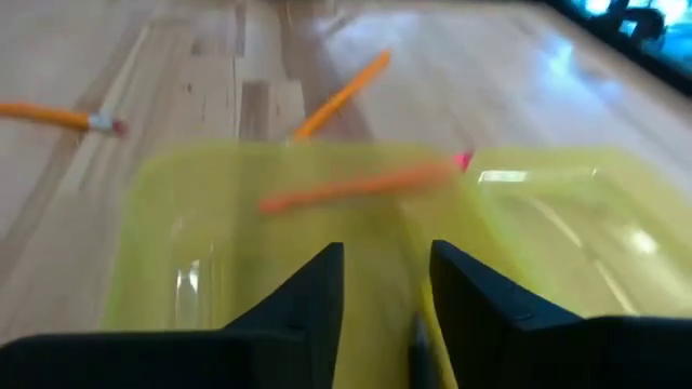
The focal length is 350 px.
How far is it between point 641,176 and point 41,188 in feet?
1.192

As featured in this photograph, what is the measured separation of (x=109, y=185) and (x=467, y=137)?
223mm

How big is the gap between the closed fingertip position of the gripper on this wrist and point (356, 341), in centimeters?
5.1

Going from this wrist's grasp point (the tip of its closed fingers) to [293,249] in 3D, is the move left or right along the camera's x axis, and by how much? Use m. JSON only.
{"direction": "left", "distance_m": 0.039}

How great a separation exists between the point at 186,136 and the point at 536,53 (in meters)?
0.359

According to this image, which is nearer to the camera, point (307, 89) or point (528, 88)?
point (307, 89)

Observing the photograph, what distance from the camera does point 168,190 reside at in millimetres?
185

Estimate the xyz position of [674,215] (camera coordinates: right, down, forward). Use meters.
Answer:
(0.199, 0.012, 0.215)

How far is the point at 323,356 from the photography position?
7.1cm

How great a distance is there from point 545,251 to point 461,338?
12.9cm

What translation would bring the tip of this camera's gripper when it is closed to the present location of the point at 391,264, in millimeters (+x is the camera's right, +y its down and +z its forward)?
(8, 14, 57)

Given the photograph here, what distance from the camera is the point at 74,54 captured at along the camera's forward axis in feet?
0.881

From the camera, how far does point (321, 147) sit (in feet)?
0.732

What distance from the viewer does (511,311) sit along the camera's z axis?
61 mm

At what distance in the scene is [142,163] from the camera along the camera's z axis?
0.196 metres

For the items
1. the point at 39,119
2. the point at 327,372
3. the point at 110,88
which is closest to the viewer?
the point at 327,372

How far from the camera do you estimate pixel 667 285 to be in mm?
177

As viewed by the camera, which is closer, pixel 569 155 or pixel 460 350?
pixel 460 350

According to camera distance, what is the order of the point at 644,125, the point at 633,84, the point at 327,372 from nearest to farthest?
the point at 327,372 < the point at 644,125 < the point at 633,84

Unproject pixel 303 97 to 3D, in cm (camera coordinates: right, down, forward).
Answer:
(-3.7, -7.3, 26.1)

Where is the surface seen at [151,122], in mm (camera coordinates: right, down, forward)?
(-128, -47, 222)

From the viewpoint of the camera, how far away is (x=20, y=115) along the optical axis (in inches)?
8.37

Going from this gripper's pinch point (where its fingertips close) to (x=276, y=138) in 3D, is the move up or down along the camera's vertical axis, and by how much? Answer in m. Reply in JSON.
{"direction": "up", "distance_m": 0.055}

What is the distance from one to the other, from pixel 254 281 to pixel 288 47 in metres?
0.239

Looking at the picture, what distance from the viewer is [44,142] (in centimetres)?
19.9

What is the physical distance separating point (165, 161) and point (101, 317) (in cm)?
9.3

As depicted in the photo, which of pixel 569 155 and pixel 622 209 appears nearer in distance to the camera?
pixel 622 209
